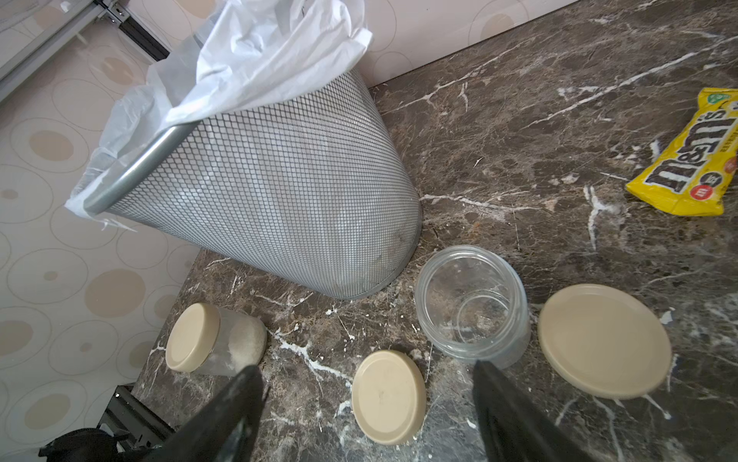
Input: Quick sanity check: is the empty jar closer than 100 millimetres to the end effector tips?
Output: No.
